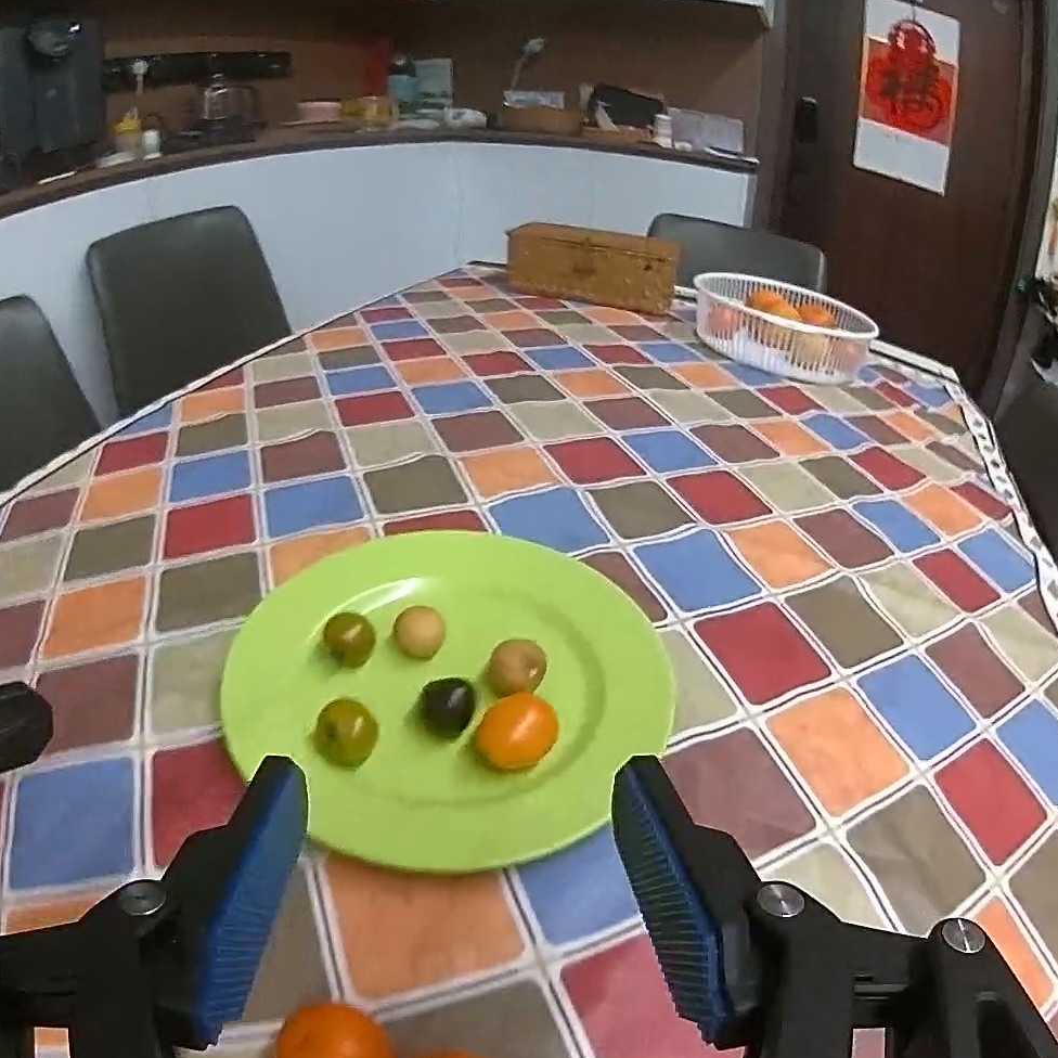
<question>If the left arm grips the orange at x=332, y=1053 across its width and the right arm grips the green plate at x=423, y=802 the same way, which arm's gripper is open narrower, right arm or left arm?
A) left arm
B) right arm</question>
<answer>A</answer>
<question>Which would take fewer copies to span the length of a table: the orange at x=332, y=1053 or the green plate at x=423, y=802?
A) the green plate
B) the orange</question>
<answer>A</answer>
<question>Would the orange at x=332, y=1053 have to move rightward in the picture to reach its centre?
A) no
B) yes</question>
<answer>B</answer>
